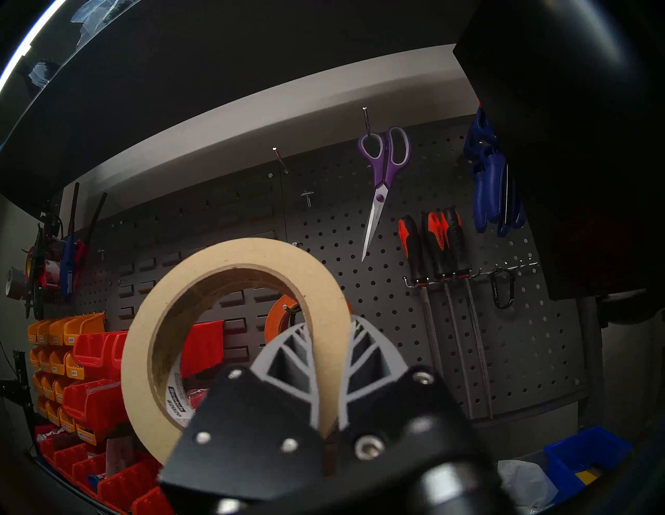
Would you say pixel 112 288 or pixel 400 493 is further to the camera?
pixel 112 288

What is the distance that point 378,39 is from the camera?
430 mm

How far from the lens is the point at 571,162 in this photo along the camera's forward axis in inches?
7.47

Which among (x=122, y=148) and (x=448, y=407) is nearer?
(x=448, y=407)

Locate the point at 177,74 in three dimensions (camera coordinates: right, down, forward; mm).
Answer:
(-300, -361, 433)

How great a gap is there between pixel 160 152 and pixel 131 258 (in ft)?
1.313

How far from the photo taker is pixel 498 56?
0.233 metres

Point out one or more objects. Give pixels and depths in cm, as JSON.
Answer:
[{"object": "cream tape roll", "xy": [230, 323], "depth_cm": 44.9}, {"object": "pegboard", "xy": [509, 350], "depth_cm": 34.2}]

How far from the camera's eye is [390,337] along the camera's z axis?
0.388m

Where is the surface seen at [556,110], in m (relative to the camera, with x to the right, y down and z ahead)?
(0.215, -0.137, 0.189)

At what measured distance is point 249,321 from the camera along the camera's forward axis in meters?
0.446

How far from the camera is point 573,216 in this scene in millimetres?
199

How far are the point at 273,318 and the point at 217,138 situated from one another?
62.2cm

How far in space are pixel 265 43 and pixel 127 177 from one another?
676mm

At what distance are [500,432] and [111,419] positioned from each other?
656 millimetres

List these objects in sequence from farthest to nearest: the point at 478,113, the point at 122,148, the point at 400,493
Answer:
the point at 122,148 → the point at 478,113 → the point at 400,493

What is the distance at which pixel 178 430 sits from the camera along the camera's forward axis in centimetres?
8.4

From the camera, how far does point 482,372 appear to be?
0.327 metres
